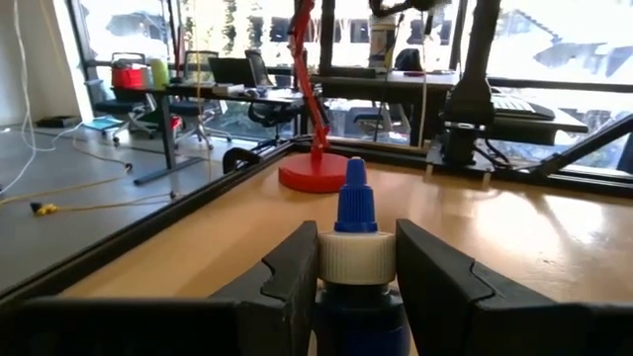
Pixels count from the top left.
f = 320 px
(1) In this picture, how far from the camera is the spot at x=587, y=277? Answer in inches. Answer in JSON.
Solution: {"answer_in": 13.7}
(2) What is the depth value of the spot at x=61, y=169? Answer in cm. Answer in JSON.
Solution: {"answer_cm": 310.7}
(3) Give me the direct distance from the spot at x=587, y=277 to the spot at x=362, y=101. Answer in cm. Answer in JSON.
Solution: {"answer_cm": 79.1}
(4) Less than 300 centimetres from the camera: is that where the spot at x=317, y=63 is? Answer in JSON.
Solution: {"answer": true}
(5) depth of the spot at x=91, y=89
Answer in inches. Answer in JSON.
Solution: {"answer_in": 174.3}
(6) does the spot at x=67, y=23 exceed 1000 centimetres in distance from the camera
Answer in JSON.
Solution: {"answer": false}
